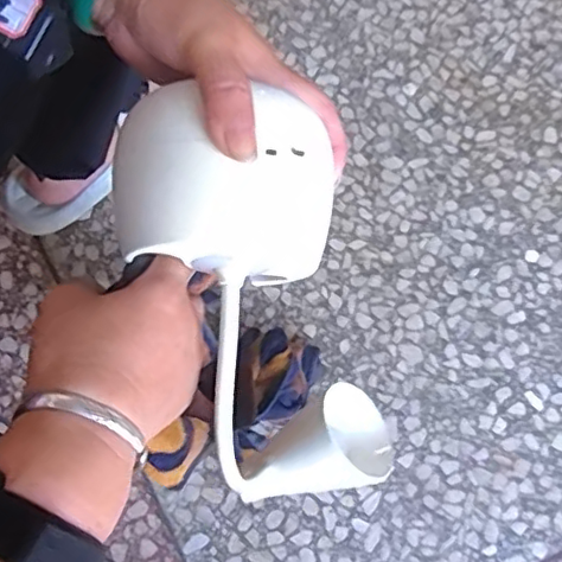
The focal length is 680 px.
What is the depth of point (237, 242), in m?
0.371
